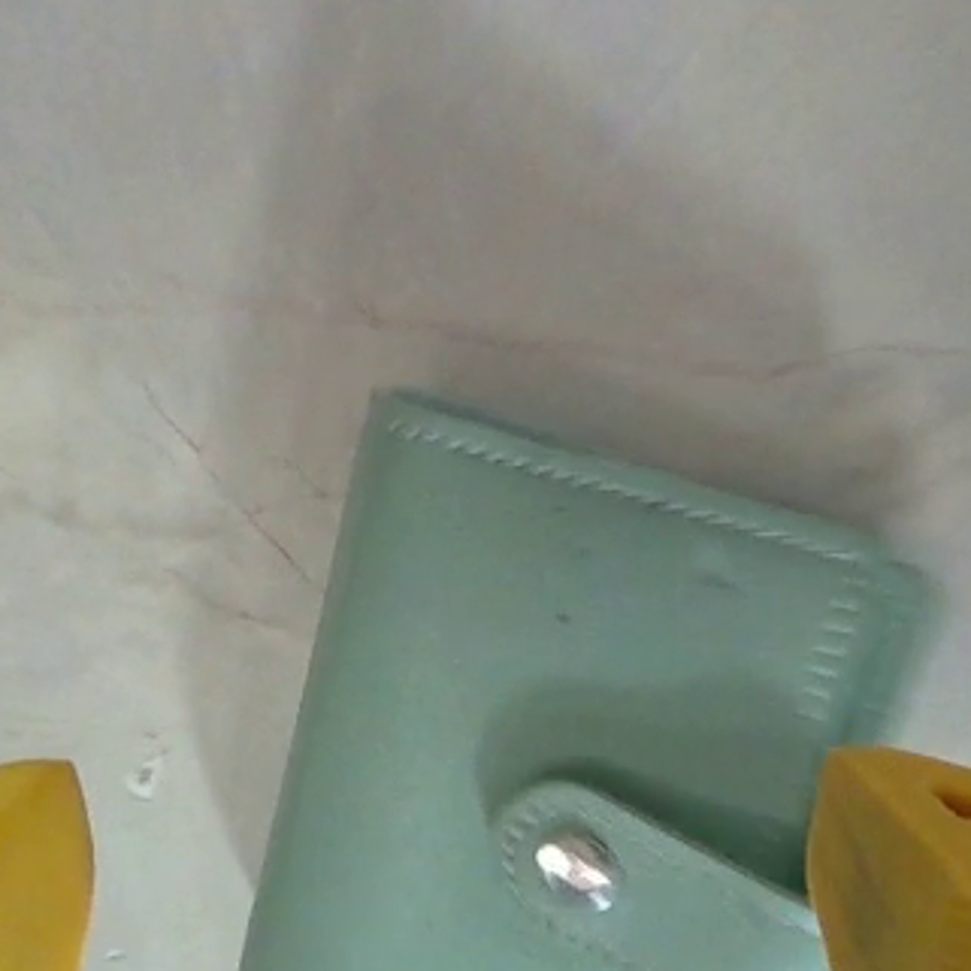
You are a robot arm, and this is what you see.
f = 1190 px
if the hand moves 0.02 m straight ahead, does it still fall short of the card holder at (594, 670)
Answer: yes
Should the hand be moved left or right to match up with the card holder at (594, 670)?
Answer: Pretty sure it's right.
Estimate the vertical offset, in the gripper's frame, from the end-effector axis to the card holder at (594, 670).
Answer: Go 0.031 m down.
